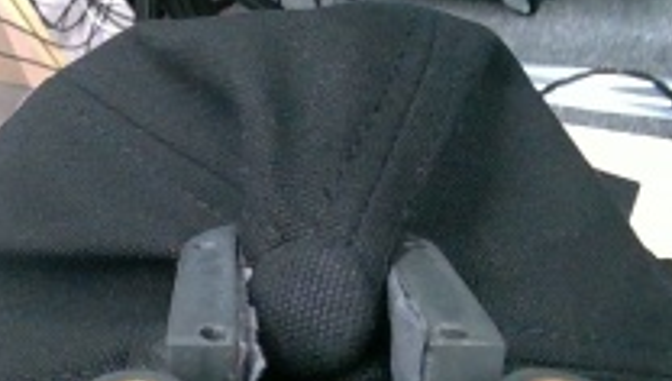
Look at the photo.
Input: please estimate depth for the point at x=541, y=50
I need it in cm. Just the number.
Output: 149.3
Input: Is the point at x=644, y=56 or the point at x=237, y=195 the nearer one?
Output: point at x=237, y=195
Input: camera distance: the point at x=88, y=347 less than the point at x=596, y=230?
Output: yes
Input: How far apart are the point at x=541, y=50 and the point at x=515, y=253 in real space, point to point? I need it in cm. Just the number.
Output: 144.5
Input: Need depth of the point at x=350, y=311 from the camera. I need it in cm. Just the number.
Output: 9.4
Input: how far away is the point at x=515, y=253 from the camera in this shot
I need it in cm. Just the number.
Output: 12.5
